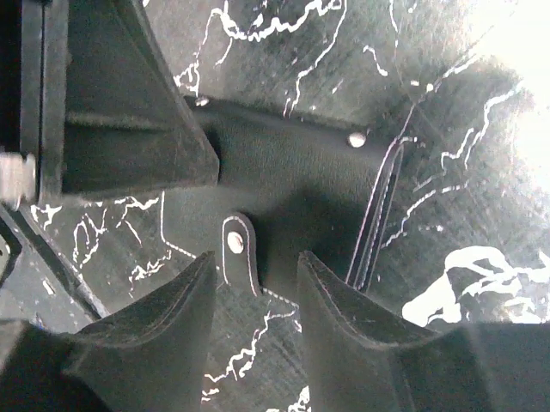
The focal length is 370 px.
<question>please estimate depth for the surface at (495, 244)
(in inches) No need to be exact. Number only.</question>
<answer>5</answer>
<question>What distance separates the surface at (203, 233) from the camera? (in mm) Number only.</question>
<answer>184</answer>
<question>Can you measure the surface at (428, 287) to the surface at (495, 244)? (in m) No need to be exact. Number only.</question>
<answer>0.03</answer>
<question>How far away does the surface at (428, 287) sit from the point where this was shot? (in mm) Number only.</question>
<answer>155</answer>
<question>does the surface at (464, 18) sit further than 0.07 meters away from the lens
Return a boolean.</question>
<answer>True</answer>
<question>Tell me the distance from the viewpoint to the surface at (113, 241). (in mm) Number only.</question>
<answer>235</answer>
